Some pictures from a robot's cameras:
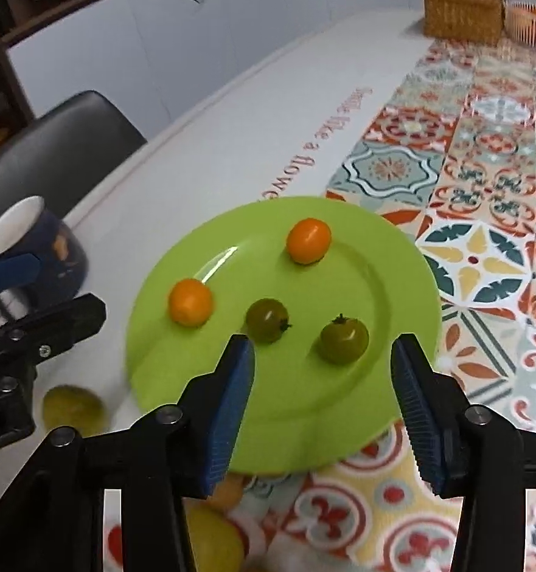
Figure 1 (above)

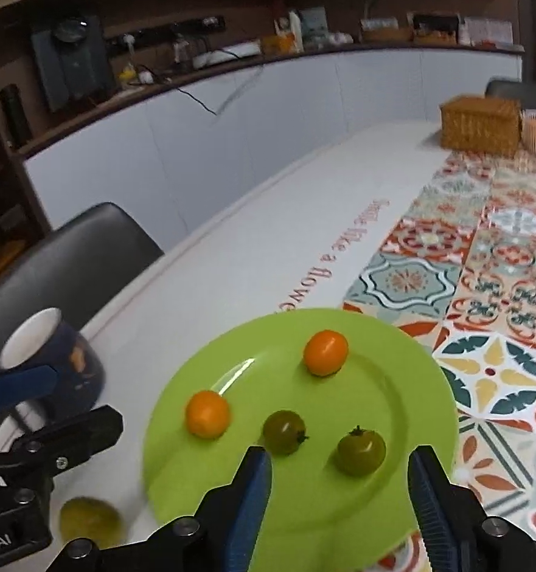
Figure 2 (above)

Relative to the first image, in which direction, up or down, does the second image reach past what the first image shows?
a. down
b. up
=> b
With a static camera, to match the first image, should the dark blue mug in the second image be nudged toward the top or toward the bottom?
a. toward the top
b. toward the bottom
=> a
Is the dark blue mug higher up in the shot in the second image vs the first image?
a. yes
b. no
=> b
